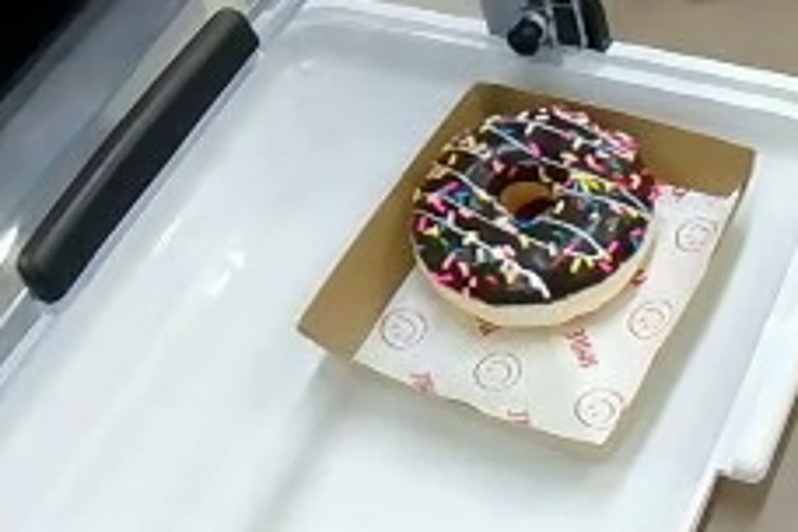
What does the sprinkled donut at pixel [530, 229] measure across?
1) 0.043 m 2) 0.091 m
2) 0.091 m
